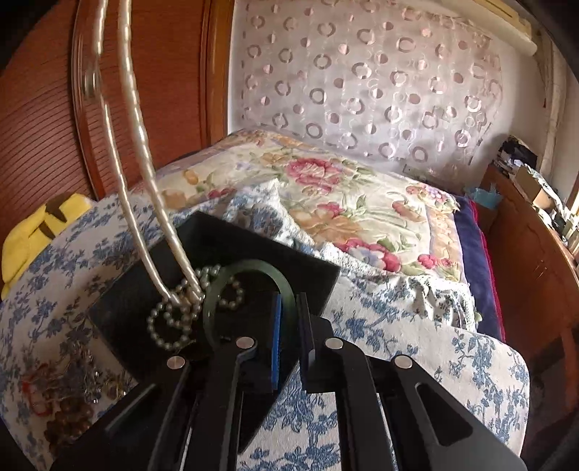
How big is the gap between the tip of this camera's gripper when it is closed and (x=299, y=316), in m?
0.034

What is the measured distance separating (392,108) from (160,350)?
1.923m

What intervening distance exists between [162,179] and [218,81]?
1466 millimetres

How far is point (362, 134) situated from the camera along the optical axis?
1.625 m

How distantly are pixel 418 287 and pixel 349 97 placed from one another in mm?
1614

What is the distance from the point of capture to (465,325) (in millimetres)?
431

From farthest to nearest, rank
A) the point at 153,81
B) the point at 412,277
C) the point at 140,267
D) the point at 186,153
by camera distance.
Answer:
the point at 186,153, the point at 153,81, the point at 412,277, the point at 140,267

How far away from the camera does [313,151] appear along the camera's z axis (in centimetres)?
115.3

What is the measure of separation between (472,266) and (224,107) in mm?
2238

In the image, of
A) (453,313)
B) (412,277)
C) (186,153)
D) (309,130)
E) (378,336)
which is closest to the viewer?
(378,336)

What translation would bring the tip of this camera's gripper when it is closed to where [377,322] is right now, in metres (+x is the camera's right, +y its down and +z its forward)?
(0.075, 0.030, 0.044)

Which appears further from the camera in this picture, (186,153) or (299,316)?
(186,153)

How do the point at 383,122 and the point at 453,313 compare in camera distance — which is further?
the point at 383,122

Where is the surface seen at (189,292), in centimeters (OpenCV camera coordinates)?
(-8.0, 3.9, 16.6)

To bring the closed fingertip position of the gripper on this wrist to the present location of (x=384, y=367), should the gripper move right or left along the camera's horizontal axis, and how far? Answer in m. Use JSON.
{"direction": "right", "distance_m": 0.033}

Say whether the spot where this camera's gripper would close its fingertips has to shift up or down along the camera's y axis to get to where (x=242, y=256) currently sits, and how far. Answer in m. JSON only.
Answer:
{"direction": "up", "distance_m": 0.027}

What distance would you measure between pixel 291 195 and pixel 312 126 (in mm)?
1260

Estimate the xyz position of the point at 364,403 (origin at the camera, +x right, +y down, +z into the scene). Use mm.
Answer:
(21, 44, 47)

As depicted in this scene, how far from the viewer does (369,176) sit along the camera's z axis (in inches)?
39.95

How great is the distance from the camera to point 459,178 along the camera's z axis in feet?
4.692

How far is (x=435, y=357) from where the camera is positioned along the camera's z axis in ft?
0.480

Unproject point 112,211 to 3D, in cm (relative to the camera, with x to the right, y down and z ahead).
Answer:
(-26.5, -5.0, 25.6)

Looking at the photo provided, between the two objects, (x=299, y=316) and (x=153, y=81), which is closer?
(x=299, y=316)

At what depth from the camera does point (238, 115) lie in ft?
6.203

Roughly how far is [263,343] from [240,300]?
98mm

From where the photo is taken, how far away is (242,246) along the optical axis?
0.167m

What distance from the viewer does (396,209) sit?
2.717 feet
